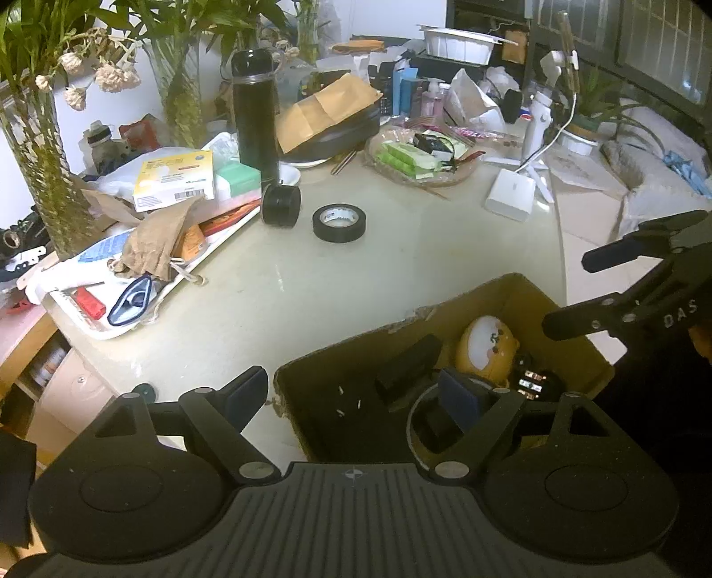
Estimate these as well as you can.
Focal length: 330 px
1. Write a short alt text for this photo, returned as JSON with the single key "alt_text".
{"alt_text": "A black gripper in front of an open cardboard box at a cluttered table with glass vases of plants"}
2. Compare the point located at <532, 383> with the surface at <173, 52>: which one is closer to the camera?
The point located at <532, 383>.
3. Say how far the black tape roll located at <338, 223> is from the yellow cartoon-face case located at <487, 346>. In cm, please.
28.0 cm.
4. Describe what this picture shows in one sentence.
A black gripper faces an open cardboard box holding a few small items, beside a pale table cluttered with rolls of tape, packages, a dark bottle and glass vases of plants, while part of another black gripper shows at the right.
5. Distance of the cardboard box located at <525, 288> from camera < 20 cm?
No.
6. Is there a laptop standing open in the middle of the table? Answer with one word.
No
